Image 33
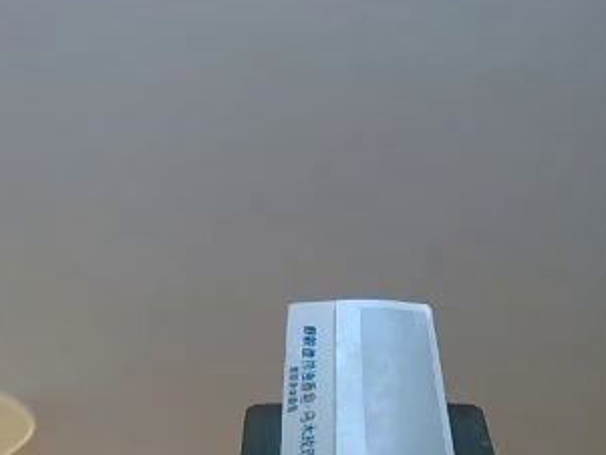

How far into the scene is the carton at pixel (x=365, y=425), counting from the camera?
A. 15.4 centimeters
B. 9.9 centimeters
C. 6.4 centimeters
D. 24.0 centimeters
A.
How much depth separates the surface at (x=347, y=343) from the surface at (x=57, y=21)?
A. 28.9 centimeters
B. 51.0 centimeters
A.
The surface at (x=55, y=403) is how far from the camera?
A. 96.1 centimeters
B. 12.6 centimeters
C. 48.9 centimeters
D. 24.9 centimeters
C.
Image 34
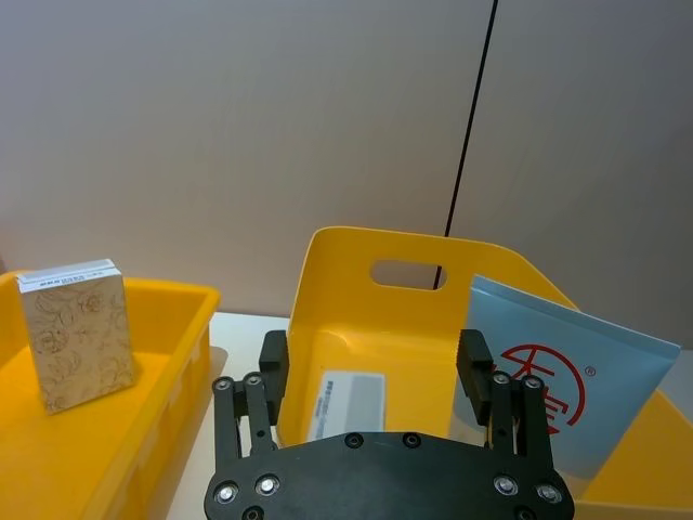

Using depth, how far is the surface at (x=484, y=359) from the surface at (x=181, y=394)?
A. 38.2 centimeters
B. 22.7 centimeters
B.
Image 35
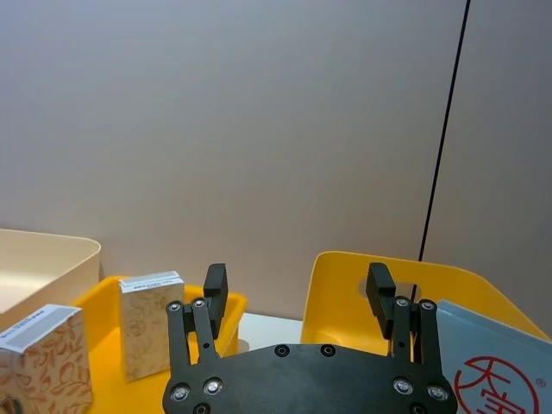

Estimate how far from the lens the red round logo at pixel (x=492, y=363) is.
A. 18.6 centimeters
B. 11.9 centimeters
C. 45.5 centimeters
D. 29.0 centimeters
A.
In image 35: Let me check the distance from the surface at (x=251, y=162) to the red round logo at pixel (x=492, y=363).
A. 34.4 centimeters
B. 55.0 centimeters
A.
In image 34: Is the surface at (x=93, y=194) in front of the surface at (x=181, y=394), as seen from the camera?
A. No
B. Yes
A.
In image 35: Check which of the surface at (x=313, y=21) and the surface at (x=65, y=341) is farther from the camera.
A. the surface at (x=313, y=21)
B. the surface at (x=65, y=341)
A.
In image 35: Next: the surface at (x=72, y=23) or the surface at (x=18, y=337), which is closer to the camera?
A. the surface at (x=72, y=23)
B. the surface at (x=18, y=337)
B.
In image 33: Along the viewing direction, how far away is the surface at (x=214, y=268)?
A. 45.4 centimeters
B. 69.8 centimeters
A.
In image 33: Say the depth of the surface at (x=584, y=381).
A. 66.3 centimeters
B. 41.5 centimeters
B.
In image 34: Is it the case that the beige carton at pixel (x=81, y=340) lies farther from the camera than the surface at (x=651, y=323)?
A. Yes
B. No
B.
